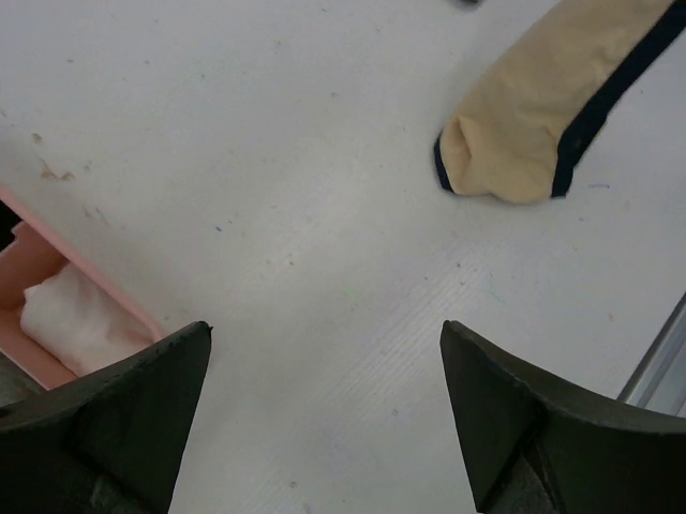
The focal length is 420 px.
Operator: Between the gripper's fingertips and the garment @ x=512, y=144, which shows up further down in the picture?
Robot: The gripper's fingertips
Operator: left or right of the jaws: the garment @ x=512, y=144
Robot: Right
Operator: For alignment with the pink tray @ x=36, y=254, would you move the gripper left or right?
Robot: Left
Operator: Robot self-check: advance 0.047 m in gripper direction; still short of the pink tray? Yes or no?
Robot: Yes
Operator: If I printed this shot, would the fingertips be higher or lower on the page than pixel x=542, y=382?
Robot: Higher
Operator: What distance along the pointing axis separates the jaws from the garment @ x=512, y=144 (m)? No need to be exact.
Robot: 0.23 m
